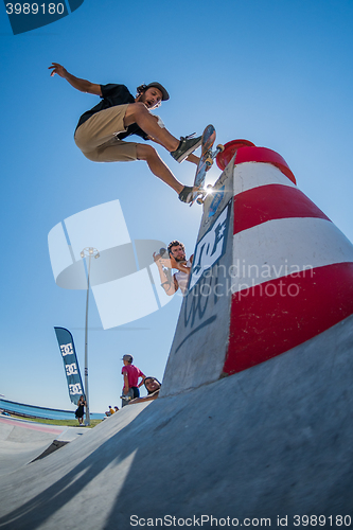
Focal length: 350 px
For the skateboarder in mid-air and the spot at (338, 302), whose distance to the camera is larger?
[a] the skateboarder in mid-air
[b] the spot at (338, 302)
[a] the skateboarder in mid-air
How far into the scene is the skateboard, counting from the camera?
[a] 4.5 metres
[b] 1.8 metres
[c] 2.8 metres
[c] 2.8 metres
am i right that the black t-shirt is further from camera than the spot at (232, 359)
[a] Yes
[b] No
[a] Yes
Find out if the spot at (325, 283) is farther than 4 metres from the camera
[a] Yes
[b] No
[b] No
